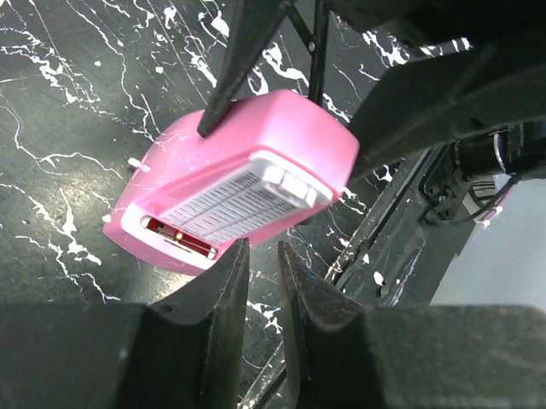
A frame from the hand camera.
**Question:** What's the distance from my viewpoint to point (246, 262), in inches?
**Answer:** Approx. 5 inches

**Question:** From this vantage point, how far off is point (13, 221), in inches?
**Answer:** Approx. 9 inches

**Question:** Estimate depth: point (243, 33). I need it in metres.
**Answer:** Approx. 0.11 metres

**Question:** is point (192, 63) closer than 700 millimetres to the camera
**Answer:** Yes

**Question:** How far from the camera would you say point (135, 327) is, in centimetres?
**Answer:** Approx. 3 centimetres

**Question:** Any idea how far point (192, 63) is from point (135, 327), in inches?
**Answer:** Approx. 12 inches

